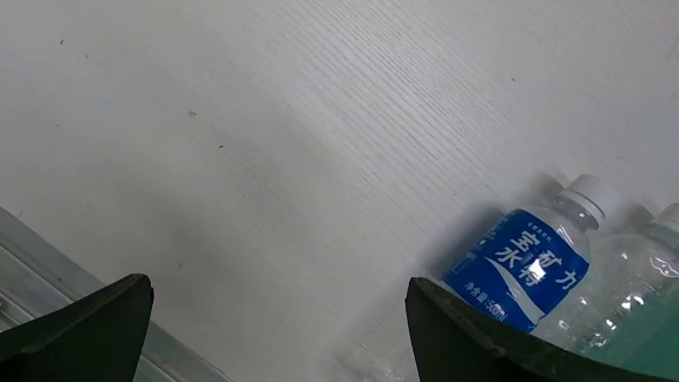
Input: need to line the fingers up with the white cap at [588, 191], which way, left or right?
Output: Right
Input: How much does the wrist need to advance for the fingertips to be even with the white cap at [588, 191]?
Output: 4.8 inches
